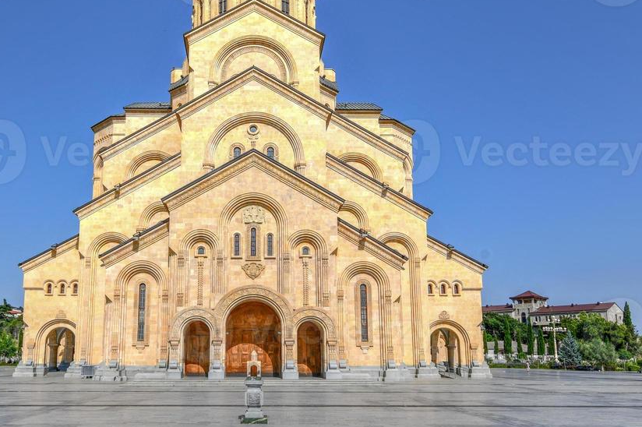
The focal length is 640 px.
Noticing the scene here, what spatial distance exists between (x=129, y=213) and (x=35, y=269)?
6336 mm

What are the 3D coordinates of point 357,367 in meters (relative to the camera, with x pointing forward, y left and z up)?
(27.81, -1.46, -6.47)

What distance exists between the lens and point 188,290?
87.4ft

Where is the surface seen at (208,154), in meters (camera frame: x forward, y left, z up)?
(29.75, 5.34, 2.79)

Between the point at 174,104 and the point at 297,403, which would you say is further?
the point at 174,104

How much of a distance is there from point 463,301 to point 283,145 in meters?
12.2

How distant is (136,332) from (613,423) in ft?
61.5

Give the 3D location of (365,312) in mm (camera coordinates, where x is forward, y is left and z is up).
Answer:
(28714, -1858, -4280)

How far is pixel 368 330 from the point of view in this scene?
28.6 metres

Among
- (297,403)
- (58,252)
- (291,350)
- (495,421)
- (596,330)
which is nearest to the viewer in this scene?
(495,421)

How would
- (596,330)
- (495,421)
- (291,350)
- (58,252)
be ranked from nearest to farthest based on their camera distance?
(495,421) < (291,350) < (58,252) < (596,330)

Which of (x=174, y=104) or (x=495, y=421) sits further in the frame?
(x=174, y=104)

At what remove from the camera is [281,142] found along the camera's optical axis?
100 feet

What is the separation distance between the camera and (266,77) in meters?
30.4

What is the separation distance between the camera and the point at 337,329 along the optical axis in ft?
90.2

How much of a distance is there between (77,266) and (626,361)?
4784cm

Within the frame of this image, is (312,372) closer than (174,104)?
Yes

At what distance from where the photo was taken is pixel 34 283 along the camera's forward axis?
103 ft

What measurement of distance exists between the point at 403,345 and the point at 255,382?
635 inches

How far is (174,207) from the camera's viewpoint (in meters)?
27.0

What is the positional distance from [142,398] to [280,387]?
19.4 feet

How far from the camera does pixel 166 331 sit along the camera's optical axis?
26695 mm

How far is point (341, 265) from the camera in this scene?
93.0 ft
